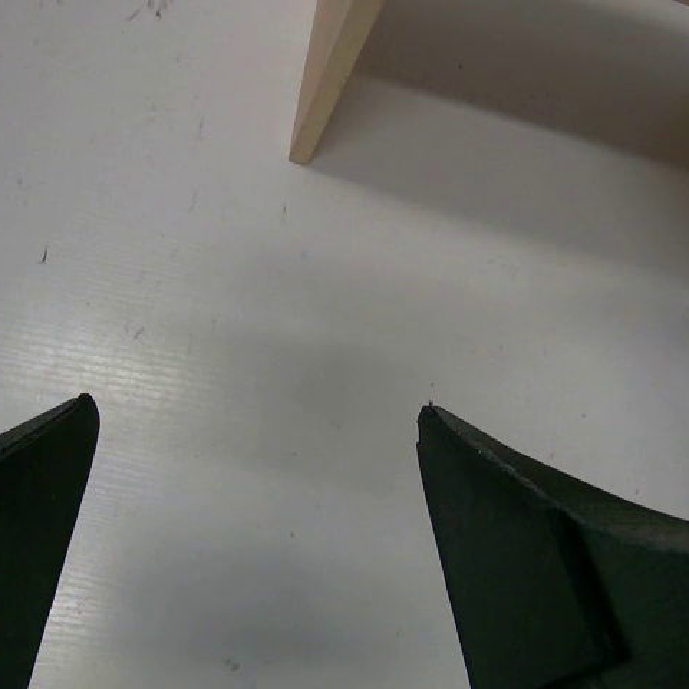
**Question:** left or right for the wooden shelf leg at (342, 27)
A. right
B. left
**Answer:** A. right

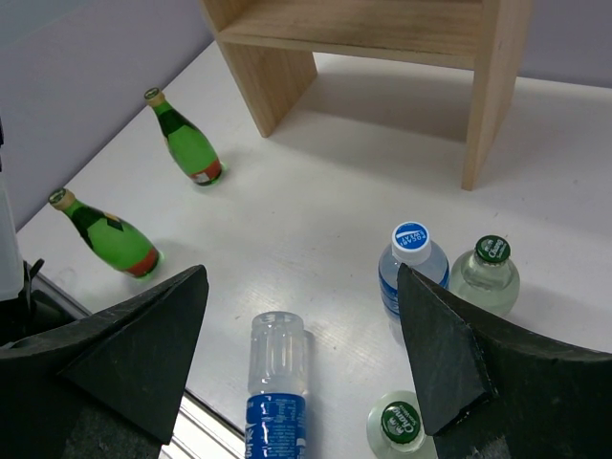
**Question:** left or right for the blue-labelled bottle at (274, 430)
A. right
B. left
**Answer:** B. left

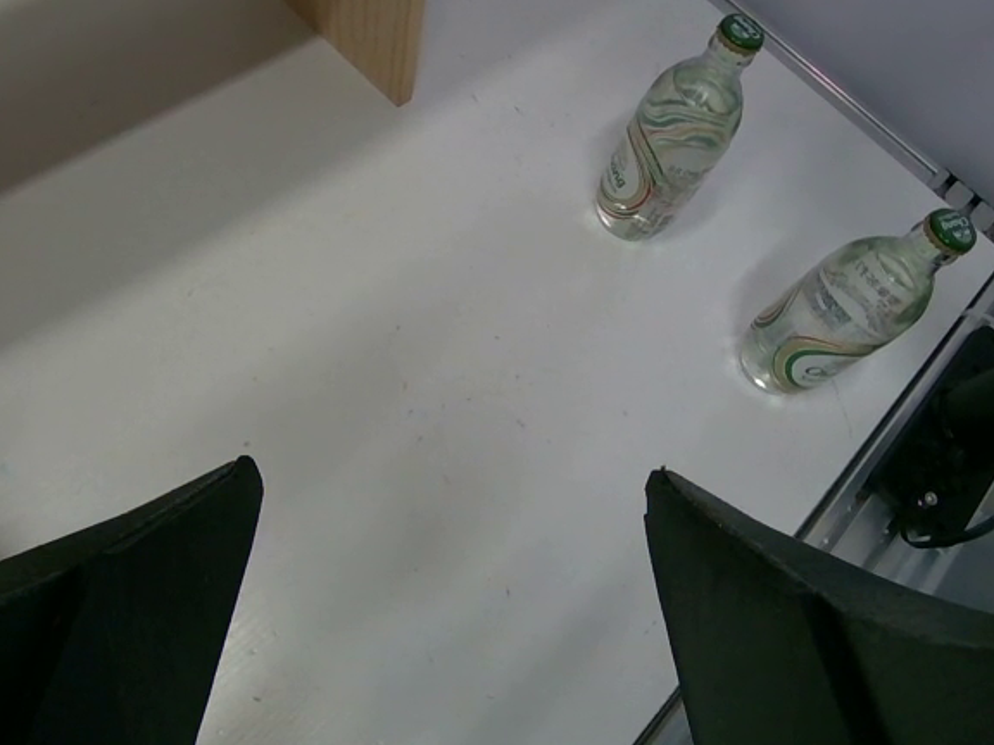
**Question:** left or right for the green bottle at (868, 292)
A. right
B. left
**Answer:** A. right

